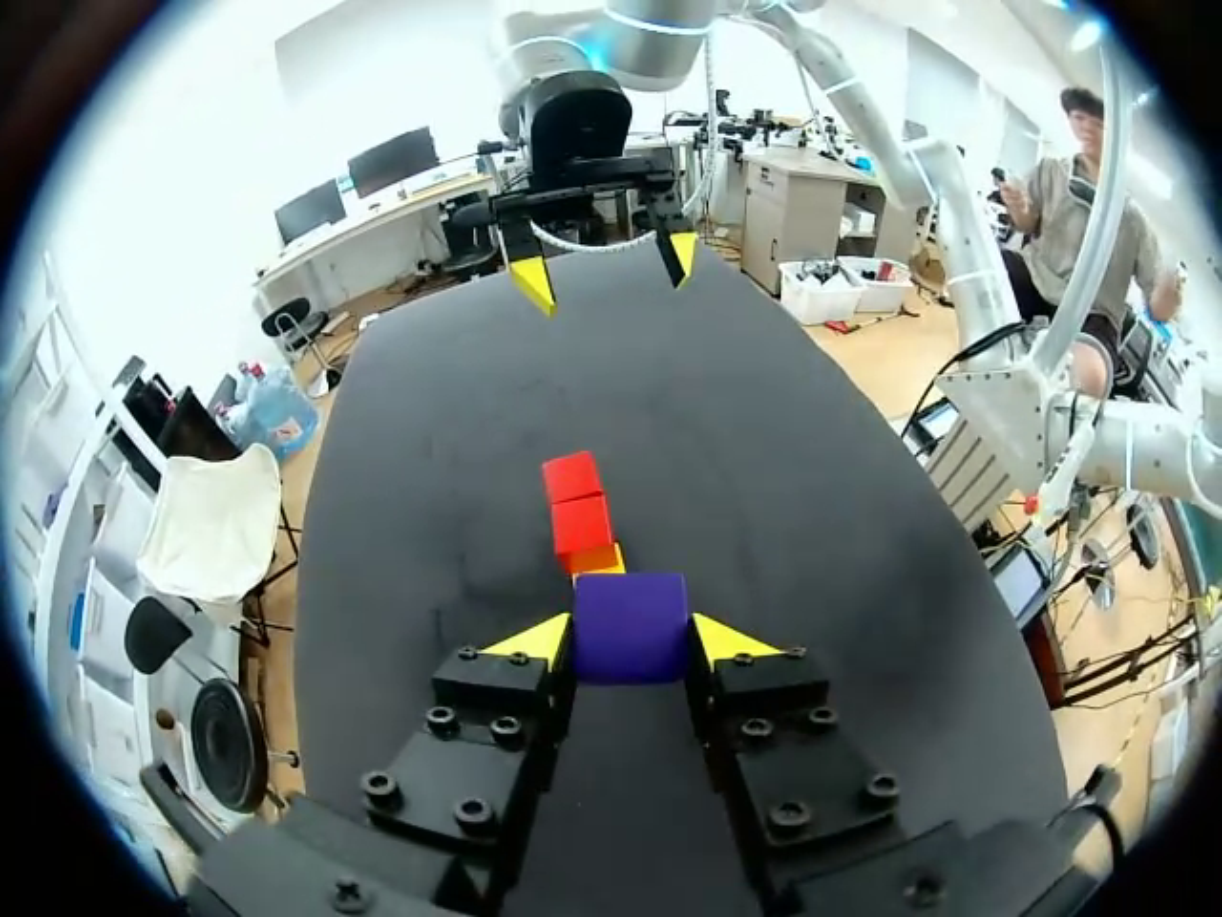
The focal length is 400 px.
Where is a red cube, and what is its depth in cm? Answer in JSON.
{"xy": [569, 476], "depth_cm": 23.1}
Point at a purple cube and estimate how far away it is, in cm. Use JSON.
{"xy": [631, 616], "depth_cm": 10.2}
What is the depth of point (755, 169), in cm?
158.3
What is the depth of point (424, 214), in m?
2.291
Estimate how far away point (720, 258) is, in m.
0.650
